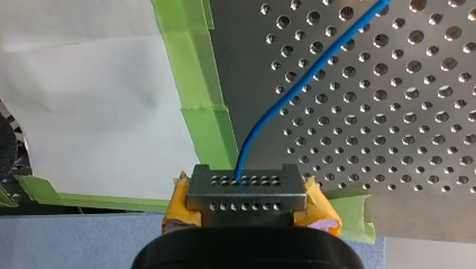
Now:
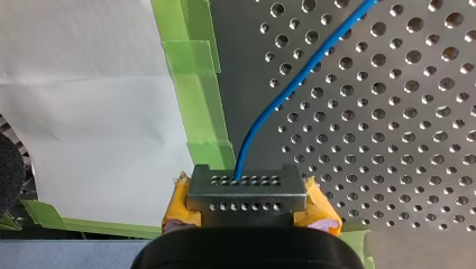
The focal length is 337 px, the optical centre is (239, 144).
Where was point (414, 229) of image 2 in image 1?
[416, 192]
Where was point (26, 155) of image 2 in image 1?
[18, 130]
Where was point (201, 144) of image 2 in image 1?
[196, 109]
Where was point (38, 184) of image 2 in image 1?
[32, 160]
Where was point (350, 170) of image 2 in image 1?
[351, 132]
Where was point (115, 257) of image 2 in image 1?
[113, 230]
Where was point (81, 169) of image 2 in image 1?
[74, 141]
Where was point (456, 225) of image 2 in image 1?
[459, 187]
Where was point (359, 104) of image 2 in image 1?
[361, 59]
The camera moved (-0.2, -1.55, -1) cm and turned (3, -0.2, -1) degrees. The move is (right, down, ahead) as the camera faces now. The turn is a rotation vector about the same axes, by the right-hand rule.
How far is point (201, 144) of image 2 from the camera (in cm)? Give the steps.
Match in image 1: (196, 109)
Lens distortion: small
With the camera's turn undone = (196, 109) rotated by (-3, 0.2, 1) degrees = (198, 126)
Parallax in y = 126 - 144 = -18 px
Pixels from centre = 126 - 144 = -18 px
Depth = (focal length · move down - pixels from centre · move ahead) / parallax = (337 · (-1.55) - (-18) · (-1)) / (-18) = (-522.35 - 18) / (-18) = -540.35 / (-18) = 30.0 cm
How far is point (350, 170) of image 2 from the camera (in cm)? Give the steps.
Match in image 1: (351, 132)
Lens distortion: small
With the camera's turn undone = (351, 132) rotated by (-3, 0.2, 1) degrees = (352, 152)
Parallax in y = 152 - 170 = -18 px
Pixels from centre = 152 - 144 = 8 px
Depth = (focal length · move down - pixels from centre · move ahead) / parallax = (337 · (-1.55) - 8 · (-1)) / (-18) = (-522.35 - (-8)) / (-18) = -514.35 / (-18) = 28.6 cm
